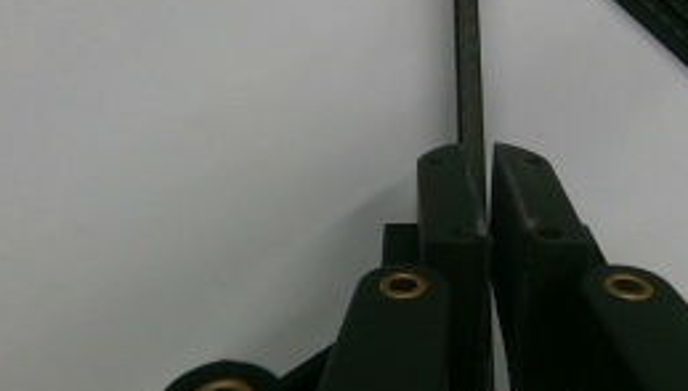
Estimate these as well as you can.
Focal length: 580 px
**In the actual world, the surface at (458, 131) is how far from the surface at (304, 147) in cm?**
Around 3.4 centimeters.

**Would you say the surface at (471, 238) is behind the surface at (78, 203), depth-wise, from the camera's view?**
No.

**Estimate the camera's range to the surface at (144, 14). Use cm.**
It's 14.2 centimeters away.

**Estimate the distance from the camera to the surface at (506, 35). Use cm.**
13.5 centimeters or so.

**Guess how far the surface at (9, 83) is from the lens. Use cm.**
The depth is 13.7 centimeters.

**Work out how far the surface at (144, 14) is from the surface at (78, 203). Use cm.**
Looks like 4.8 centimeters.

